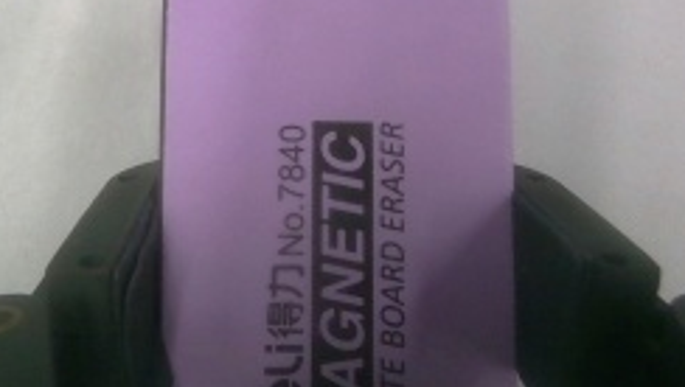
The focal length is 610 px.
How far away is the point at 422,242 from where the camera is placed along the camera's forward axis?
3.12 inches

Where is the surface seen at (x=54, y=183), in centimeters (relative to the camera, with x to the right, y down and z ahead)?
(-5.6, -0.2, 11.3)

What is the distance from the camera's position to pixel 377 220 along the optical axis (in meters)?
0.078

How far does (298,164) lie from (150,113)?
5.5cm

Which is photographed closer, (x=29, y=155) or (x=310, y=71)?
(x=310, y=71)

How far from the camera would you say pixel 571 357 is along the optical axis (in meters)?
0.074

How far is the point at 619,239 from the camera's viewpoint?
3.01 inches

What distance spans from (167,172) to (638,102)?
109 mm

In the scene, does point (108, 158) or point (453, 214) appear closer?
point (453, 214)

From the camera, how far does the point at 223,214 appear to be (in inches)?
2.96

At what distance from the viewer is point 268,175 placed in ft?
0.249

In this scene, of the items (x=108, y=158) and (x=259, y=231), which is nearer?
(x=259, y=231)

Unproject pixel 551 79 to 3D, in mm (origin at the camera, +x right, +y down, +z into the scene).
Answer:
(44, -25, 136)

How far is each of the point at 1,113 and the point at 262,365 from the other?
0.257ft

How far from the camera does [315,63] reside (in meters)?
0.078

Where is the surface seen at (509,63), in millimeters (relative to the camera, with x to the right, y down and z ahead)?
(22, -17, 83)

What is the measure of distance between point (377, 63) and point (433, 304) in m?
0.031

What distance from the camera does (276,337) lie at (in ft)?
0.247

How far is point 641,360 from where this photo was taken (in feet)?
0.242
